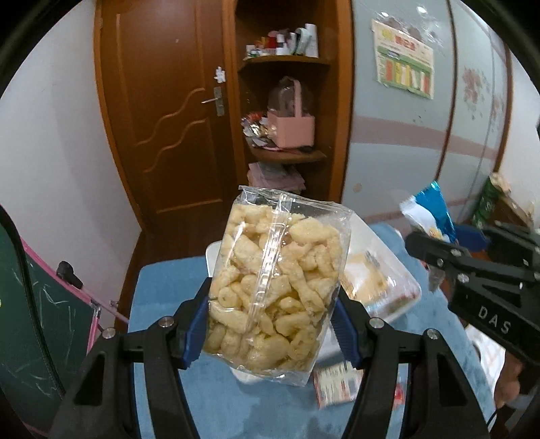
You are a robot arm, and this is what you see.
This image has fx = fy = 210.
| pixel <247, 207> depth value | 0.105 m. |
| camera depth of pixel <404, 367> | 0.235 m. |
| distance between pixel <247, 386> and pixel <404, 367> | 0.263 m. |
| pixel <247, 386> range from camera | 0.248 m. |
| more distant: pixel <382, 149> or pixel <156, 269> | Pixel <382, 149>. |
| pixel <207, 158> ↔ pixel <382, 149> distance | 1.056 m. |
